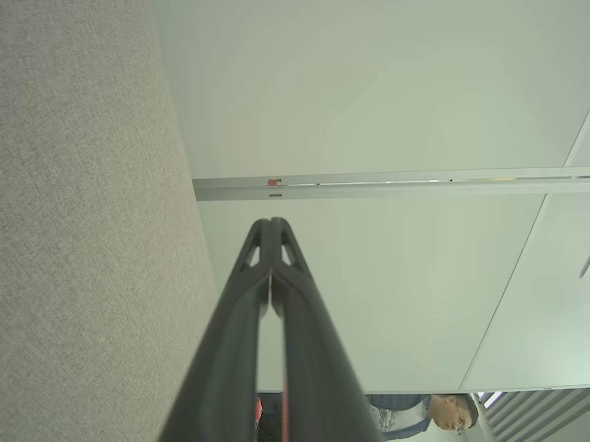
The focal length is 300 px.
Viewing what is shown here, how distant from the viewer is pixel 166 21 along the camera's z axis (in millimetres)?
574

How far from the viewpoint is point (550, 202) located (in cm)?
81.5

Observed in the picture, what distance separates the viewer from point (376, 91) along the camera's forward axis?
0.67m

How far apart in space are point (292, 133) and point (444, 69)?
0.34 metres

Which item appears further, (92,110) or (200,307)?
(200,307)

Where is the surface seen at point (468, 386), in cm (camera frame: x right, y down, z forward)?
(66.9, 64.3, 123.6)

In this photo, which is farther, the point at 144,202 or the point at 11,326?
the point at 144,202

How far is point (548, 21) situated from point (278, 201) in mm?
674

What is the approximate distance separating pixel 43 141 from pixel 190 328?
323 millimetres

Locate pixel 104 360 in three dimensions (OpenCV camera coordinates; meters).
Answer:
(-0.152, 0.112, 0.224)

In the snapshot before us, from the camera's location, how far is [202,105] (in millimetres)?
674

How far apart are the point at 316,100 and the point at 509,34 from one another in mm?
396

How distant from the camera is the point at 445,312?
1029 millimetres

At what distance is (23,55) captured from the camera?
144 millimetres

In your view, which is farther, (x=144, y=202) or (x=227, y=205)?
(x=227, y=205)

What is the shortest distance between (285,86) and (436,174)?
1.388 feet

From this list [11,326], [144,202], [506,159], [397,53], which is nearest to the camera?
[11,326]

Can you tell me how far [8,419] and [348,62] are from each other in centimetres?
71.7

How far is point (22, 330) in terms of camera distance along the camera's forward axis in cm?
15.2

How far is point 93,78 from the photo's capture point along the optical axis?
0.671 feet

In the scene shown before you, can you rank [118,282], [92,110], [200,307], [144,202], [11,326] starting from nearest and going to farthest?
1. [11,326]
2. [92,110]
3. [118,282]
4. [144,202]
5. [200,307]

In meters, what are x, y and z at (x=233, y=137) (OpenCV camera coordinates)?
(-0.150, -0.207, 0.721)

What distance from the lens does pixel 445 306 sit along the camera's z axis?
1014mm
